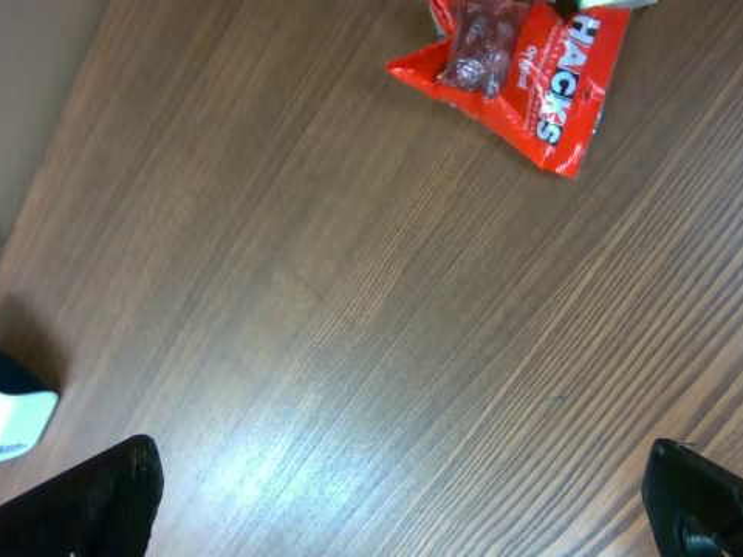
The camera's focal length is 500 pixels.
[request] which way in the cam pic up or down so the jaws face the snack packet at (519, 67)
[reply] Direction: up.
[request] How far back from the lens is the snack packet at (519, 67) (centimeters)?
[reply] The camera is 35.1 centimetres from the snack packet at (519, 67).
[request] The gripper needs to line up with the snack packet at (519, 67); what side-to-side move does that take (centimeters)?
[reply] Best guess: 8.0 centimetres to the right.
